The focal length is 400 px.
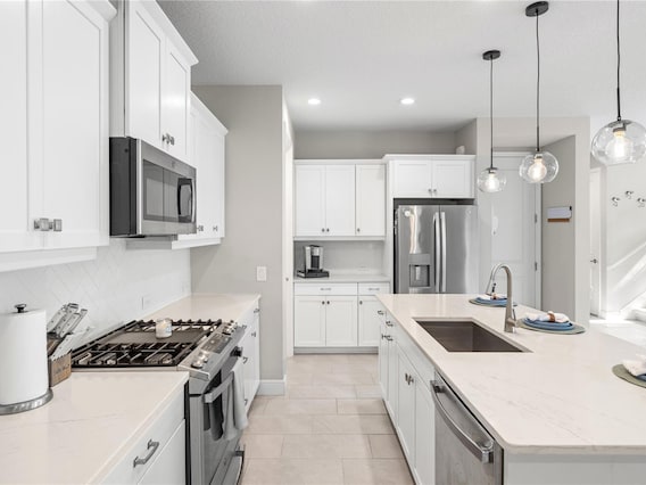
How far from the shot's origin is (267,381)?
3.53 m

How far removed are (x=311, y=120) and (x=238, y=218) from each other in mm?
1856

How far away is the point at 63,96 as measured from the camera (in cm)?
127

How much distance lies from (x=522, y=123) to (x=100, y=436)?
4.93 m

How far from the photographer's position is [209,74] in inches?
131

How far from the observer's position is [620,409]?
119cm

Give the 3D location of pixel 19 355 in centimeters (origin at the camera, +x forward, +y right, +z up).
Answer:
(119, -89, -33)

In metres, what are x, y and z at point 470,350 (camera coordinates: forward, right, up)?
(2.49, 0.92, -0.67)

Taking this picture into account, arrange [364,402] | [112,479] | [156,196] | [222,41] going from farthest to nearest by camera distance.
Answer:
[364,402]
[222,41]
[156,196]
[112,479]

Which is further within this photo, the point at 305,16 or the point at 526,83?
the point at 526,83

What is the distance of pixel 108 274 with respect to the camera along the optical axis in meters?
2.15

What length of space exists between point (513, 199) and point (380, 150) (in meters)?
1.86

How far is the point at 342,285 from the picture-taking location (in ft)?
15.5

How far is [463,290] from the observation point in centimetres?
452

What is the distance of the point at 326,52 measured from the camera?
295cm

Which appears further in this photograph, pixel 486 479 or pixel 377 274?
pixel 377 274

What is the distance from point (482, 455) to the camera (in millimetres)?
1157

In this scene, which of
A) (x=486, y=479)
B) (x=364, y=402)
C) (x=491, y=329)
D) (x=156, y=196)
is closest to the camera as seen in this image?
(x=486, y=479)

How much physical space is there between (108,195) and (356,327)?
11.8ft

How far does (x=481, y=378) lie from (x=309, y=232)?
144 inches

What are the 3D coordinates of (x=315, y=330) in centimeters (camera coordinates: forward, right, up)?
(472, -9, -104)

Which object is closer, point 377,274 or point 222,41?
point 222,41

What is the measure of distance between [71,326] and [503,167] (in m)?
5.20
